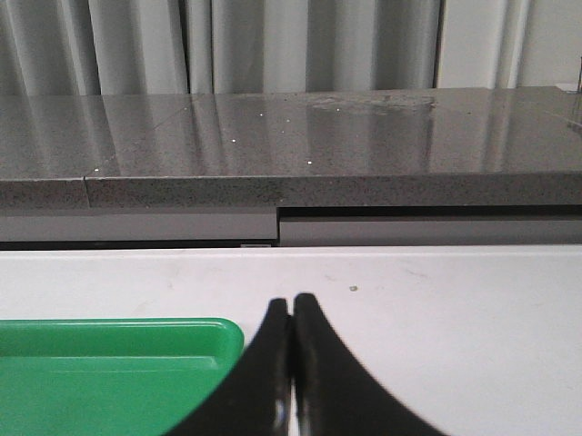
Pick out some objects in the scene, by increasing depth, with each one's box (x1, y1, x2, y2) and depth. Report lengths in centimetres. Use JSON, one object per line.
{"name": "green plastic tray", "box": [0, 319, 243, 436], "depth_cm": 37.3}
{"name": "gray curtain", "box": [0, 0, 440, 95], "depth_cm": 108.9}

